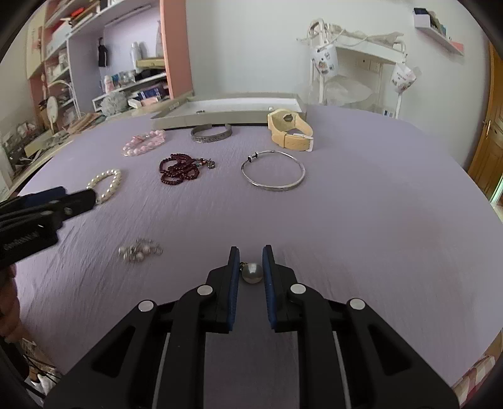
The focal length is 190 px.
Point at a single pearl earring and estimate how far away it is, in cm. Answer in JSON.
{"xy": [251, 272], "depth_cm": 11.8}
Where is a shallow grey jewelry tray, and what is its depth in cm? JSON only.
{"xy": [226, 118], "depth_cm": 30.6}
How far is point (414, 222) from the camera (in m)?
0.144
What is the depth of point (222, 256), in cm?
13.3
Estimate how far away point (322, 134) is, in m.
0.285
